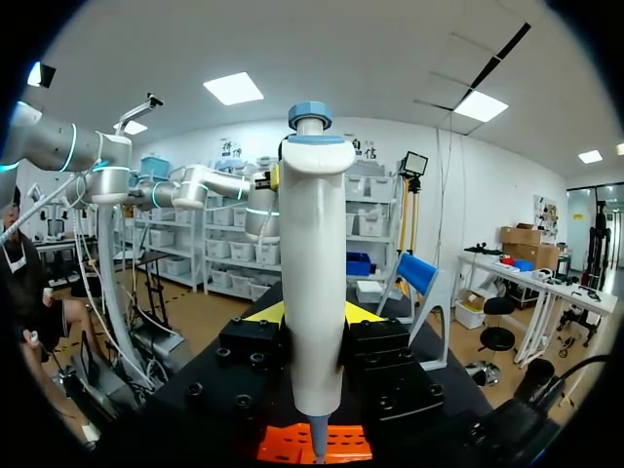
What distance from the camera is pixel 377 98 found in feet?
6.894

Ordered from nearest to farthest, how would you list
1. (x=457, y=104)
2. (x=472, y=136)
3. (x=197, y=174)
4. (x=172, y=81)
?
(x=197, y=174) < (x=172, y=81) < (x=457, y=104) < (x=472, y=136)

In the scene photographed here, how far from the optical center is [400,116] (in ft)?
7.967

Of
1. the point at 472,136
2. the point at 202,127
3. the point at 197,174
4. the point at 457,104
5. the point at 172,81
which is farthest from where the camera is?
the point at 202,127

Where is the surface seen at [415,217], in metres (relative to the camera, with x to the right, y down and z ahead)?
(1.179, -0.122, 2.237)

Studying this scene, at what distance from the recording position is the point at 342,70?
164.8 centimetres

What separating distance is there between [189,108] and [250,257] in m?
2.386

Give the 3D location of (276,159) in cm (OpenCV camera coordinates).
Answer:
(-46.3, -80.0, 227.3)

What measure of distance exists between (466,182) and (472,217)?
0.542 metres

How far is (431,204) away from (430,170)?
0.497m

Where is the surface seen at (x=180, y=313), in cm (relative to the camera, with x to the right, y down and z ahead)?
(-151.1, 95.2, 178.9)

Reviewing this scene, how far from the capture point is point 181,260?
269.3 cm

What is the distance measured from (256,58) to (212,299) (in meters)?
2.835

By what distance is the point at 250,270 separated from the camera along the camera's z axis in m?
2.655

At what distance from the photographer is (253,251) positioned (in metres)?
2.430

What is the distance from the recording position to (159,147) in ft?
10.214

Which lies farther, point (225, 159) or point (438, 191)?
point (225, 159)

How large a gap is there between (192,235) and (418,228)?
306.6 cm

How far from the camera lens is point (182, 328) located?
153.4 cm

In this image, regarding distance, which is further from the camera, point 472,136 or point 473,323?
point 472,136

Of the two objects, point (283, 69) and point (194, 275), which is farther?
point (194, 275)

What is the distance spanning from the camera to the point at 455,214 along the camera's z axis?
2512 millimetres

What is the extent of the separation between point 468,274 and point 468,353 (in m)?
1.589
